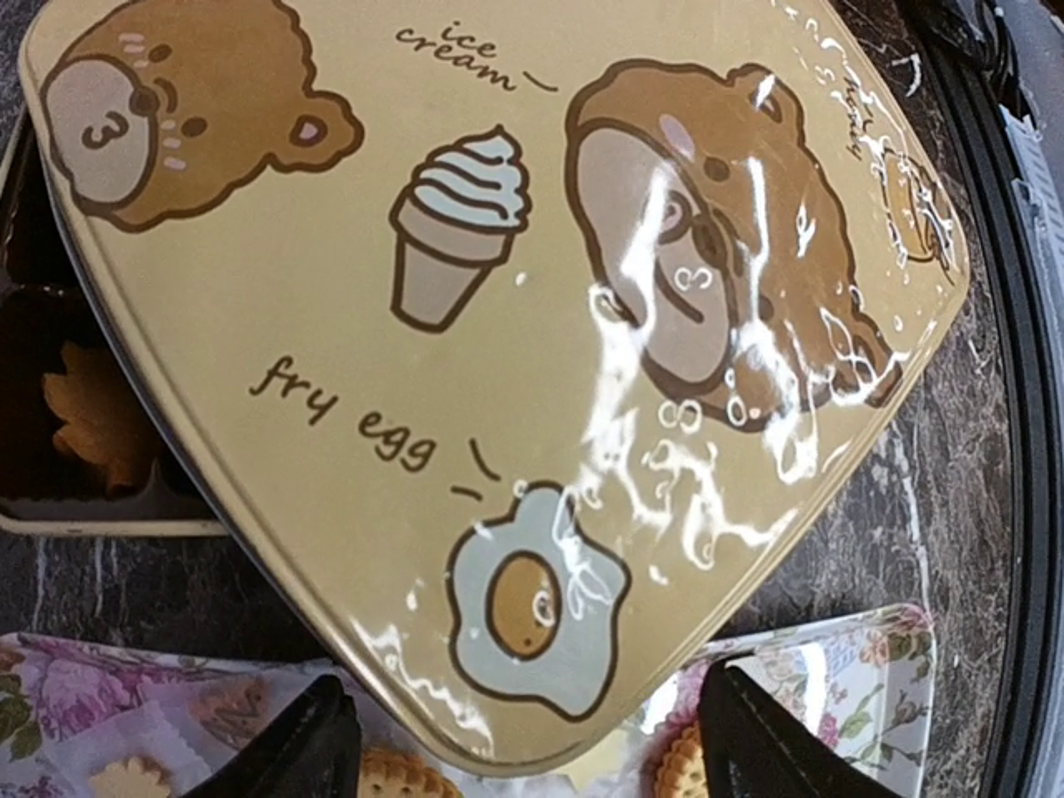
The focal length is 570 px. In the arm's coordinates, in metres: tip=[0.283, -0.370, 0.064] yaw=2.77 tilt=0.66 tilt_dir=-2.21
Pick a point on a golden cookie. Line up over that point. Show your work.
Golden cookie: at (389, 773)
Going straight down, the gripper lands at: (532, 703)
Gap right in the image: about -0.028 m
Gap up in the image: about -0.028 m
Image right, in the arm's axes = (cos(yaw), sin(yaw)) = (cos(2.77), sin(2.77)) = (-0.932, 0.363)
Image up, in the arm's axes = (-sin(yaw), cos(yaw)) = (-0.363, -0.932)
Move = gap right * image right + gap up * image up = -0.028 * (-0.932, 0.363) + (-0.028) * (-0.363, -0.932) = (0.036, 0.016) m
New position = tip + move = (0.283, -0.370) + (0.036, 0.016) = (0.319, -0.354) m
Length of the move = sqrt(0.036^2 + 0.016^2) = 0.039 m
Already lined up (within 0.02 m)? 0.039 >= 0.02, so no
